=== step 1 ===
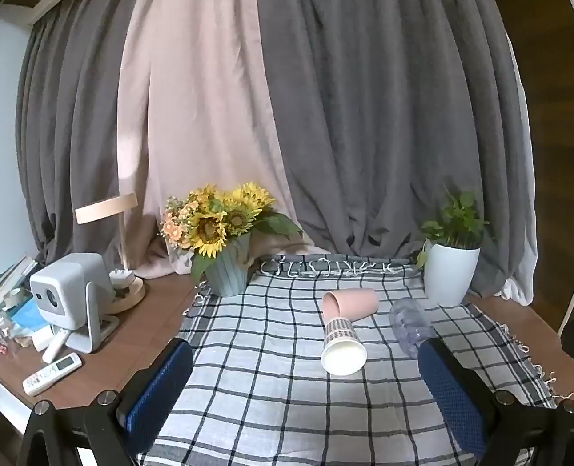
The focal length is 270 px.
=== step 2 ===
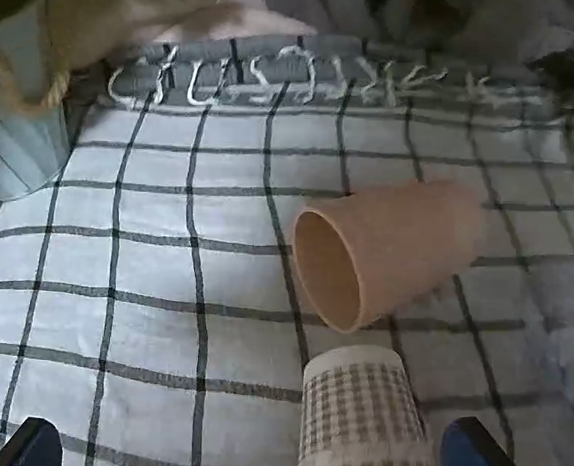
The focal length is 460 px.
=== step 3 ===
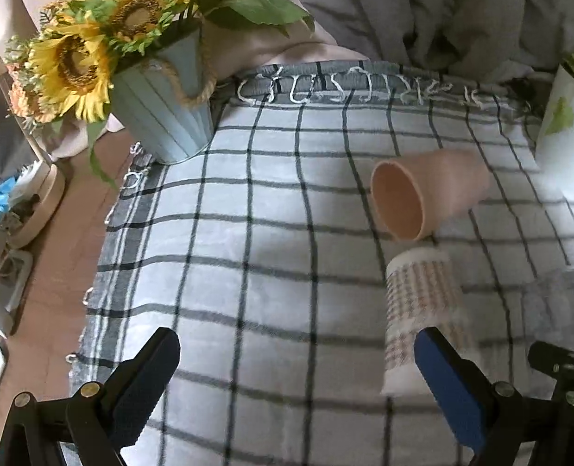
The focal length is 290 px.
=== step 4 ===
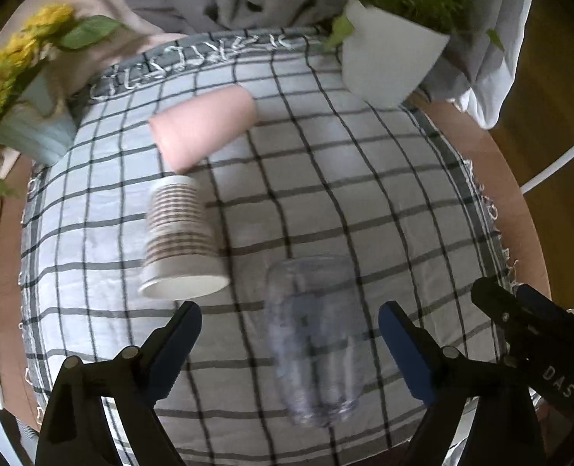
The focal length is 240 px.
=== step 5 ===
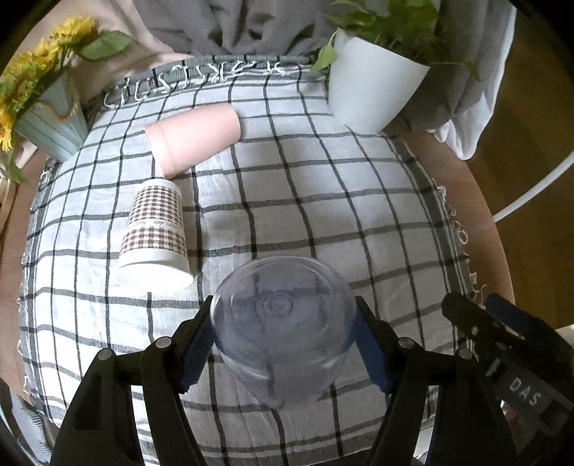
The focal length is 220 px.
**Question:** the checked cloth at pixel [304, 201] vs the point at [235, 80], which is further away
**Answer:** the point at [235, 80]

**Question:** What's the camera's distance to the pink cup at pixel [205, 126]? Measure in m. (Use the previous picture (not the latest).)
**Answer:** 0.210m

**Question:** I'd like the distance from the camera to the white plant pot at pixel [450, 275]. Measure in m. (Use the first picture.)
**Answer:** 0.540m

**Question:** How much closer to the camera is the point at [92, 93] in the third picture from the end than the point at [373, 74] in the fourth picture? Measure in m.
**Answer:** 0.079m

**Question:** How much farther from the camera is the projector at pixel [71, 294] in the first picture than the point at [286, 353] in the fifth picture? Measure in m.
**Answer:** 0.313m

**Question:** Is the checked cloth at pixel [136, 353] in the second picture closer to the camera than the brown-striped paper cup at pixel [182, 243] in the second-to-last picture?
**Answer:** no

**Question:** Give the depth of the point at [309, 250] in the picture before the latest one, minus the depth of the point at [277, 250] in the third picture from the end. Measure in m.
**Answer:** -0.038m

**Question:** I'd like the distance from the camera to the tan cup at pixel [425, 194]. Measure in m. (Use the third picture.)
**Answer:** 0.196m

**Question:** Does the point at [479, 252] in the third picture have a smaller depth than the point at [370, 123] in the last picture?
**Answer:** yes

